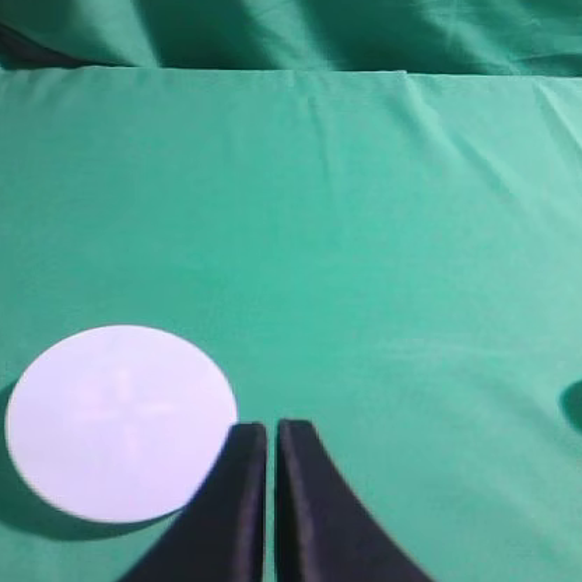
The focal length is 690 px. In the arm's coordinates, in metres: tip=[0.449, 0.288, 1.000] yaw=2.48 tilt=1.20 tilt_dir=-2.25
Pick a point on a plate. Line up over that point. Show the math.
Plate: pixel (121, 421)
Going straight down, the gripper lands: below the image
Error right in the image ≈ -0.068 m
Error up in the image ≈ 0.152 m
Image right, in the arm's axes = (cos(yaw), sin(yaw)) = (cos(2.48), sin(2.48)) = (-0.789, 0.614)
Image up, in the arm's axes = (-sin(yaw), cos(yaw)) = (-0.614, -0.789)
Move = error right * image right + error up * image up = -0.068 * (-0.789, 0.614) + 0.152 * (-0.614, -0.789) = (-0.040, -0.162) m
Goal = tip + move = (0.449, 0.288) + (-0.040, -0.162) = (0.409, 0.126) m
Length of the move = sqrt((-0.040)^2 + (-0.162)^2) = 0.167 m
Lined up before the move (within 0.02 m)? 0.167 >= 0.02, so no
